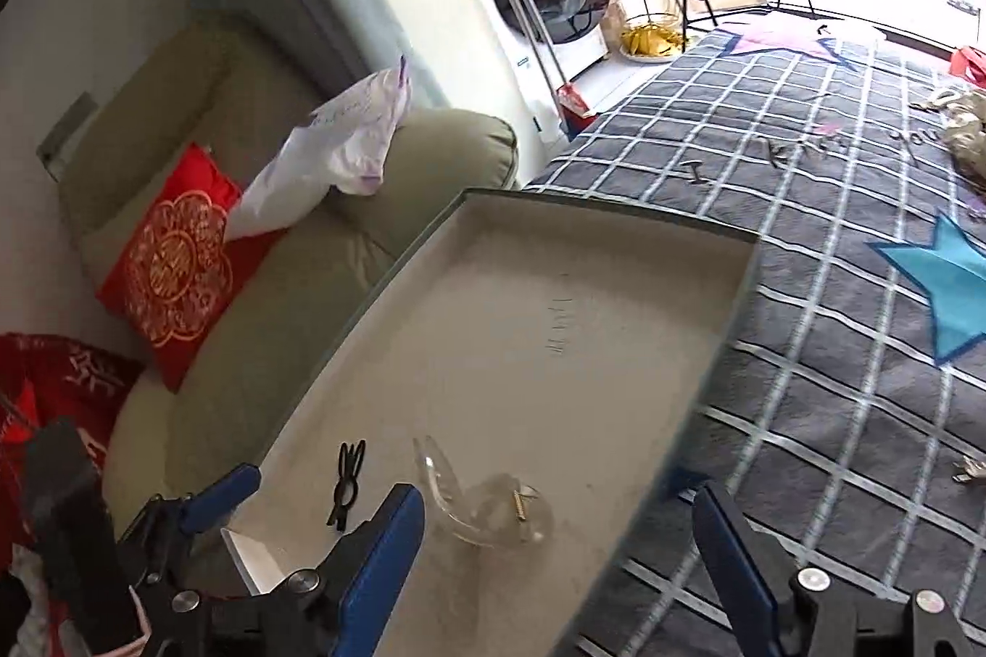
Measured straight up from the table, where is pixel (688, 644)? Its height is 0.000m.
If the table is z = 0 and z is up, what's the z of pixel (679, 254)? Its height is 0.016m.
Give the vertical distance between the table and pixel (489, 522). Its height is 0.023m.
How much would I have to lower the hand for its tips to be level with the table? The drop is 0.068m.
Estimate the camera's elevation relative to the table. The camera is at 0.192m.
